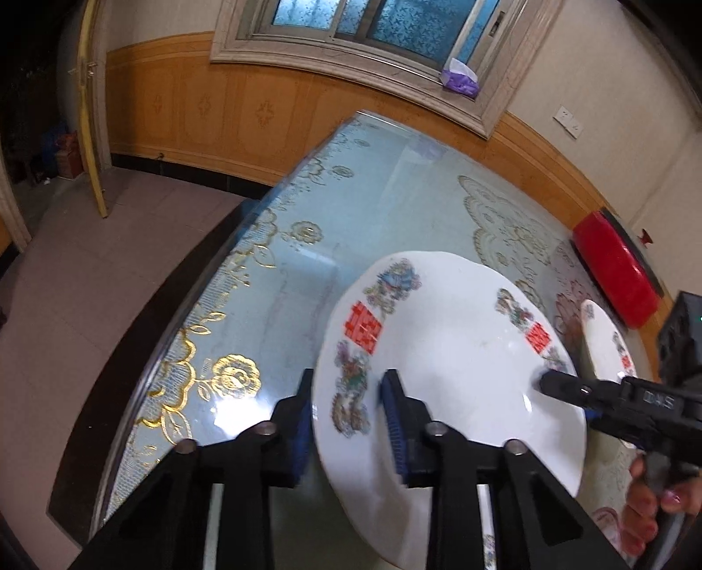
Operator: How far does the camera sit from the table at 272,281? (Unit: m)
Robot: 0.154 m
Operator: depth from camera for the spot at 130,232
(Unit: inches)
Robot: 39.8 in
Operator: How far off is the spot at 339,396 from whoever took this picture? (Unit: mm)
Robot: 94 mm
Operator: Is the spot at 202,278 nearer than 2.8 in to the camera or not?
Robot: No
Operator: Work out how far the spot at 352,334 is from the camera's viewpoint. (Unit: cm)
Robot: 11.3 cm
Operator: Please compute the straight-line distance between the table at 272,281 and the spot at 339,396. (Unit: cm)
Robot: 8.7 cm
